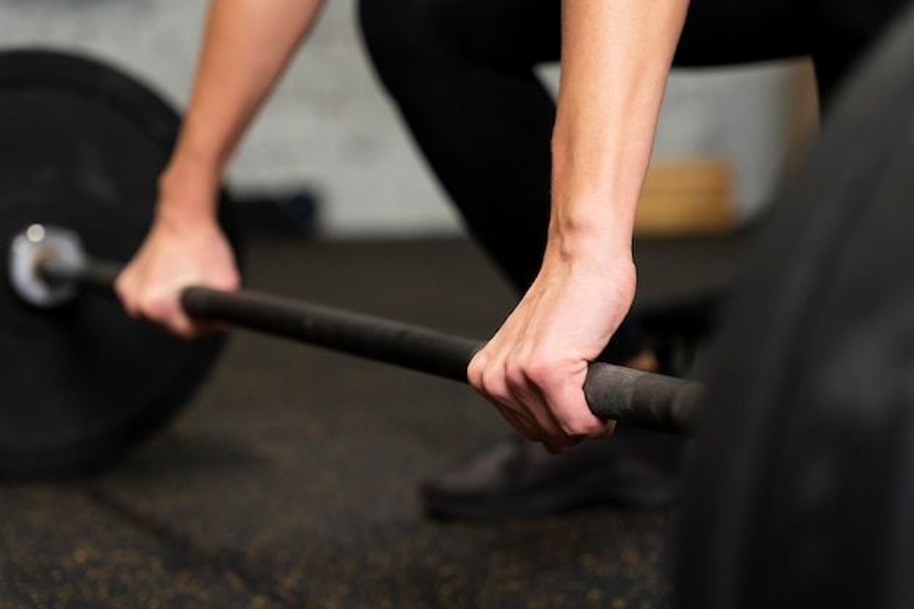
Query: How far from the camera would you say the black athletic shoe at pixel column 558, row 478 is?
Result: 6.0 ft
